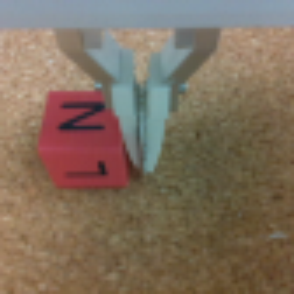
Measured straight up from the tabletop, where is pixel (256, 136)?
Approx. 0 mm
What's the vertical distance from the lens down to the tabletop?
Approx. 160 mm
